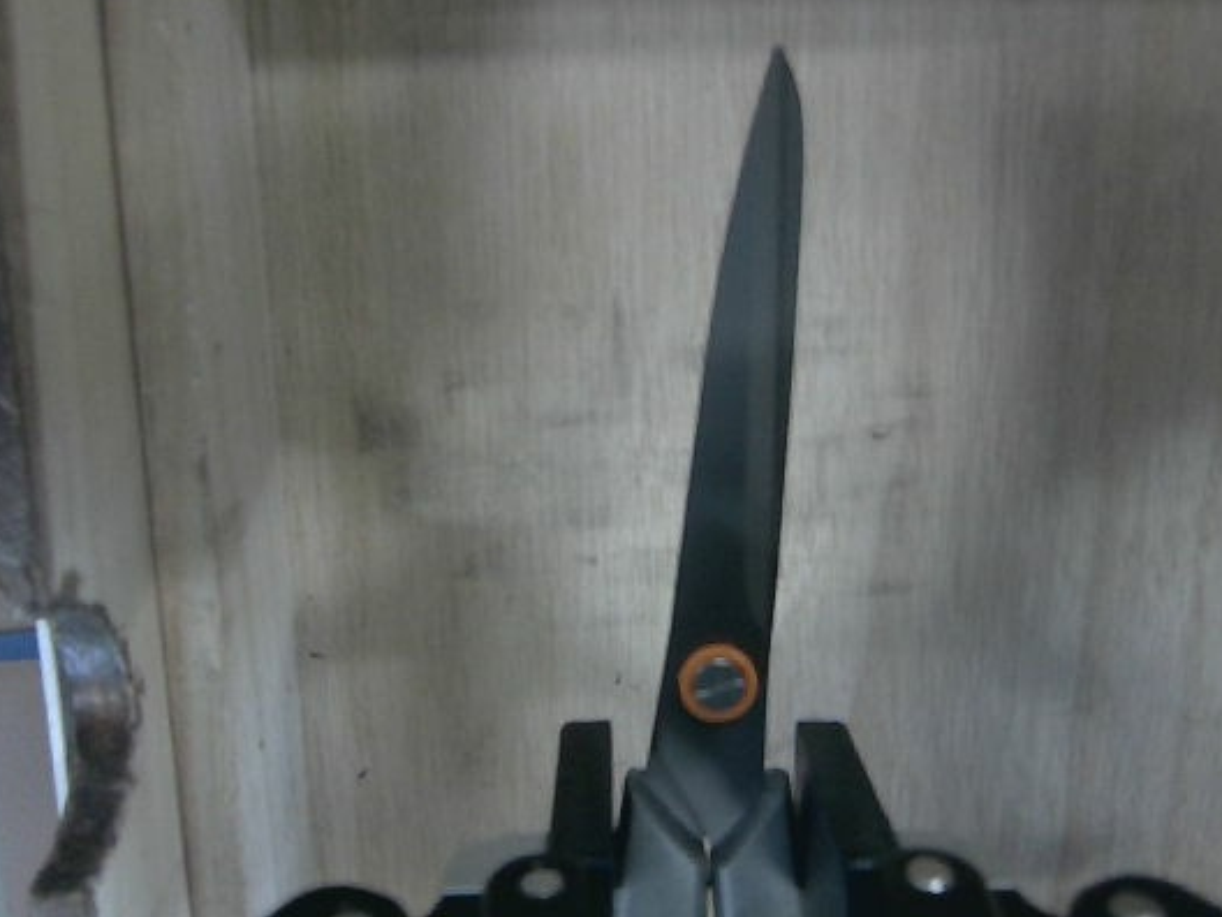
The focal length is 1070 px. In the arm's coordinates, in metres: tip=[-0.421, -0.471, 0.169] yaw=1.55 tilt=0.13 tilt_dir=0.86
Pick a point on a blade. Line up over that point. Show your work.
Blade: pixel (702, 765)
Going straight down, the gripper lands at: (702, 788)
Offset right in the image ≈ -0.003 m
Offset up in the image ≈ 0.014 m
Image right, in the arm's axes = (cos(yaw), sin(yaw)) = (cos(1.55), sin(1.55)) = (0.021, 1.000)
Image up, in the arm's axes = (-sin(yaw), cos(yaw)) = (-1.000, 0.021)
Move = offset right × image right + offset up × image up = -0.003 × (0.021, 1.000) + 0.014 × (-1.000, 0.021) = (-0.014, -0.003) m
New position = tip + move = (-0.421, -0.471) + (-0.014, -0.003) = (-0.435, -0.474) m
Length of the move = √((-0.014)² + (-0.003)²) = 0.014 m
Lined up before moving (within 0.02 m)? 0.014 < 0.02, so yes
